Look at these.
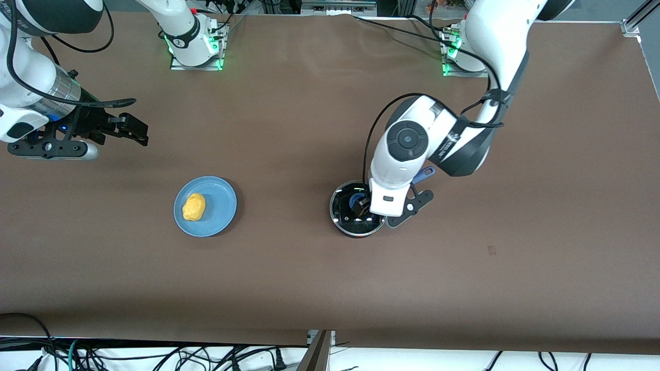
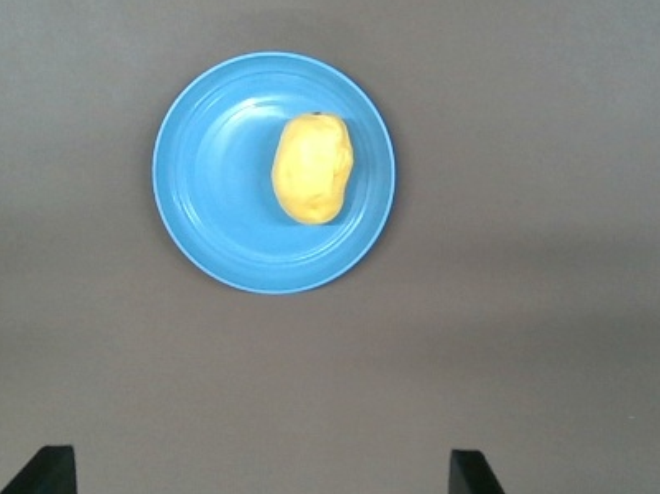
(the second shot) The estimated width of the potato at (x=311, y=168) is 6.1cm.
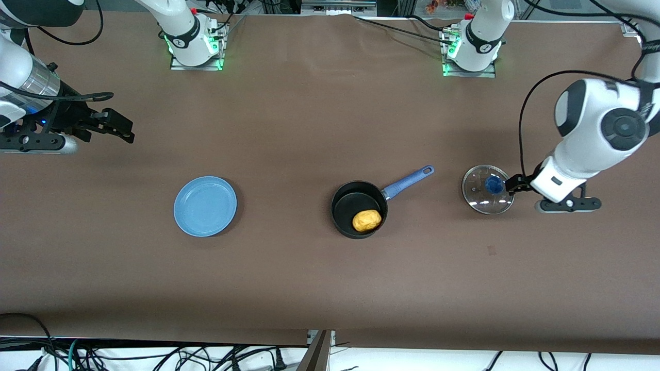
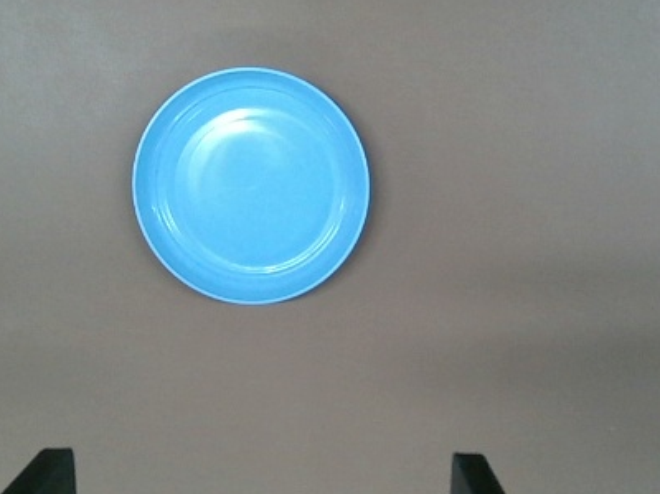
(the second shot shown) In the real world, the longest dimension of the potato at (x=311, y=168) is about 8.7cm.
